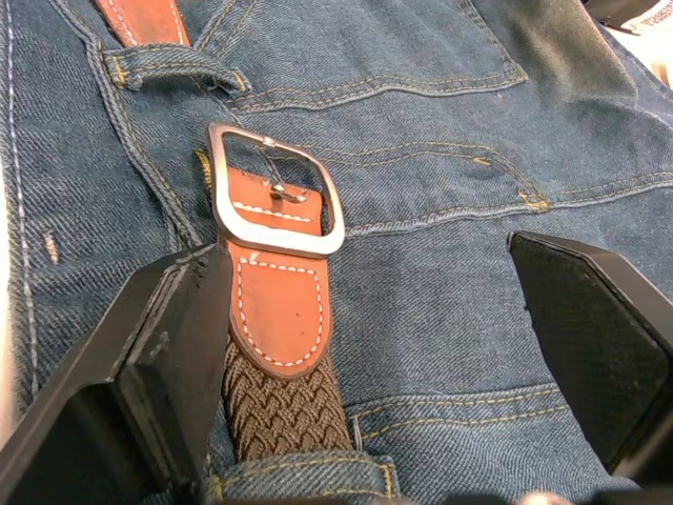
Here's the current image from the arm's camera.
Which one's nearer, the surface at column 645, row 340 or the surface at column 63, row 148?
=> surface at column 645, row 340
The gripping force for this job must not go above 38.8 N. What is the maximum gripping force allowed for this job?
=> 38.8 N
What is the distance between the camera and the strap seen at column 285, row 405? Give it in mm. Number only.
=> 97
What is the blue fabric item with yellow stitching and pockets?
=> It is a piece of denim clothing, most likely a pair of jeans.
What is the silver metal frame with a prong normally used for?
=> It is used to fasten a belt.
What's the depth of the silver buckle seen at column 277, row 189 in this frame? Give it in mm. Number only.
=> 123
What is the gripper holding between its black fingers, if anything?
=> Nothing, the fingers are open
